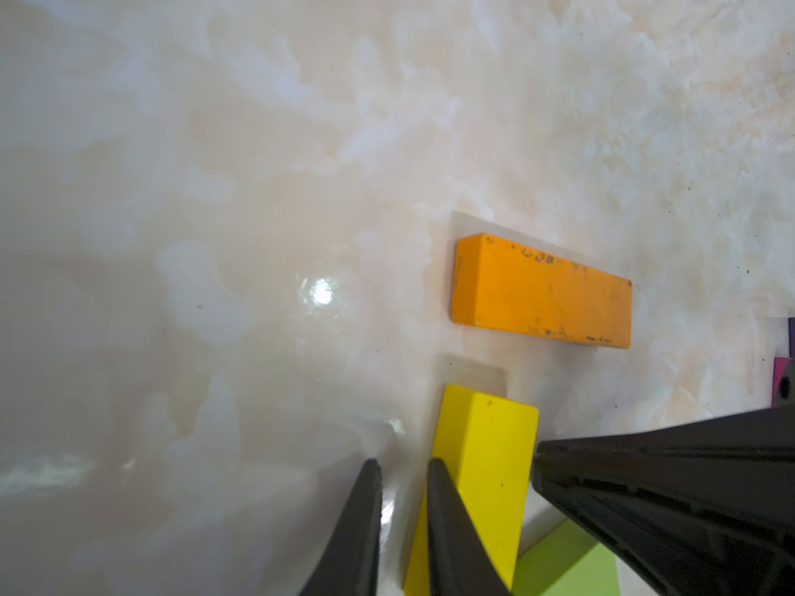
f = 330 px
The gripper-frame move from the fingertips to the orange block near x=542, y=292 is 5 centimetres right, 4 centimetres up and 4 centimetres forward.
